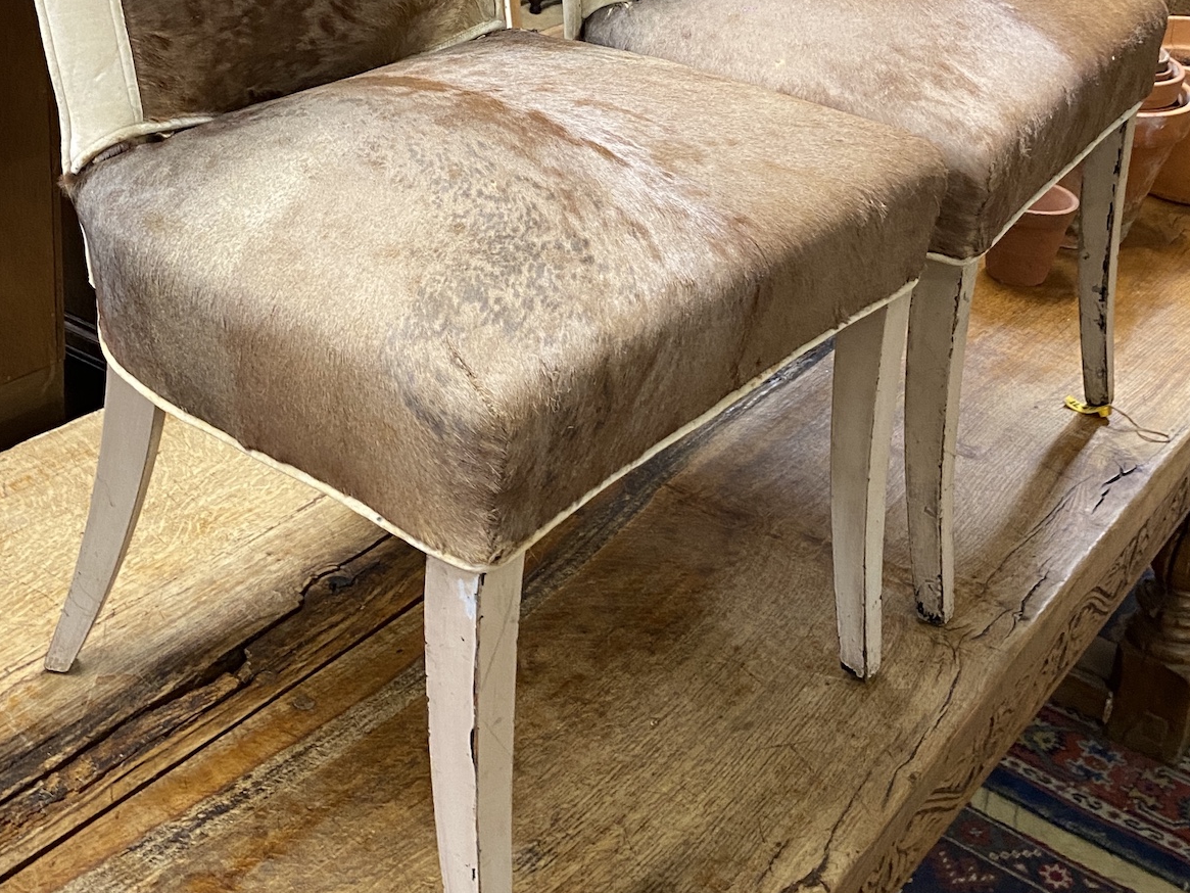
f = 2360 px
Q1. From the camera, how far is the yellow plastic tie?
A1. ~9.1 ft.

